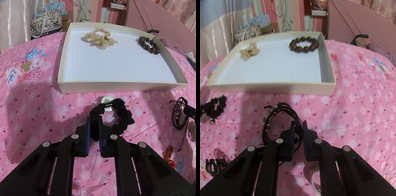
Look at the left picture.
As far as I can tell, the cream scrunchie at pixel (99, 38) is 19.9 cm from the camera.
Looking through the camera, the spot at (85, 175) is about 9.5 cm away.
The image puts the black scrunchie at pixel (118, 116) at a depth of 14.1 cm.
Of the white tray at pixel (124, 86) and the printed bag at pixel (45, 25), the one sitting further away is the printed bag.
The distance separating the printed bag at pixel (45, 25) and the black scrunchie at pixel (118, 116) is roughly 64.6 cm.
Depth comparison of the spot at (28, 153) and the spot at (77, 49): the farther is the spot at (77, 49).
